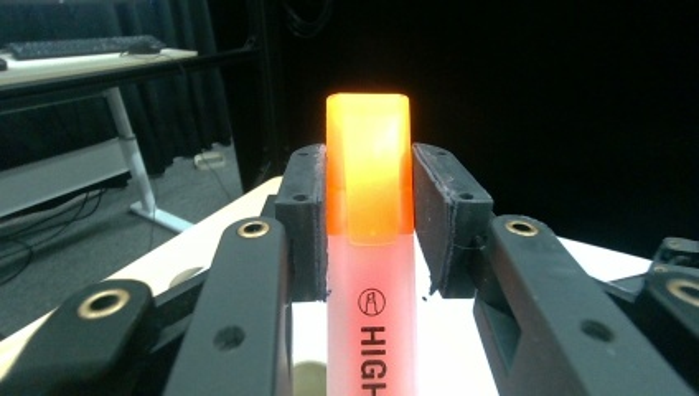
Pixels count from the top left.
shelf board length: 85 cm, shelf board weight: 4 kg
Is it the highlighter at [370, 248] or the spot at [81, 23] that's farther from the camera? the spot at [81, 23]
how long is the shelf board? the shelf board is 85 cm long.
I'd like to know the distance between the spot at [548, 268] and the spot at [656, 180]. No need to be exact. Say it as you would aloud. seven hundred four millimetres
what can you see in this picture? there's a pink highlighter with an orange cap in a dark gripper, a table under it, and a desk with a keyboard in the background.
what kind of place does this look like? an office or lab with desks
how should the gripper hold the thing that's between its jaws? keep a gentle, even squeeze on both sides so the plastic doesn't slip or crack.
